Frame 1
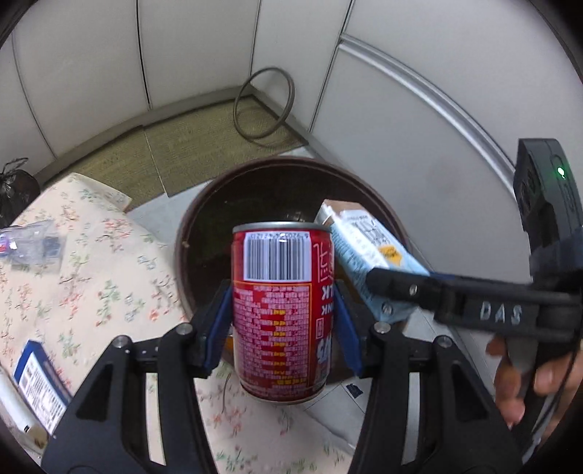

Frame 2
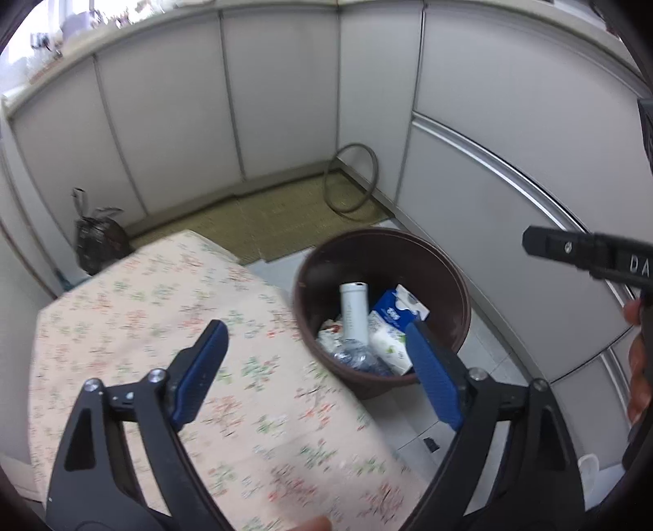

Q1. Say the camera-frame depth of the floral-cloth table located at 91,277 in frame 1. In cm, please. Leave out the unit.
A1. 18.1

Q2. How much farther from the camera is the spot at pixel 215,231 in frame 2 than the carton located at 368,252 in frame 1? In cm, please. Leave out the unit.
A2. 67.8

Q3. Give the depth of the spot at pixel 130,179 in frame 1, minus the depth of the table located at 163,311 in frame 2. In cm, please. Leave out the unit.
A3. 20.6

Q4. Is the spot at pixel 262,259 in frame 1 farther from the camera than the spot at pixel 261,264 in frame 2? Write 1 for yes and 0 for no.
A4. 0

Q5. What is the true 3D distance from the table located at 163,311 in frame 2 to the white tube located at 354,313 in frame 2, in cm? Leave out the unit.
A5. 32.9

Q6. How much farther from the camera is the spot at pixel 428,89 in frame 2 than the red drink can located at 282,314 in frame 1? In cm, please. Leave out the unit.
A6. 37.2

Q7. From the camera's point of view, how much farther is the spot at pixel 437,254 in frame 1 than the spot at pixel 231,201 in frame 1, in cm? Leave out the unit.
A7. 16.3

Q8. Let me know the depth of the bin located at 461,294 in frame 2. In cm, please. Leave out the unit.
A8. 32.5

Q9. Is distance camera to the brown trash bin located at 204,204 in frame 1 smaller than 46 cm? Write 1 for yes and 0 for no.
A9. 1

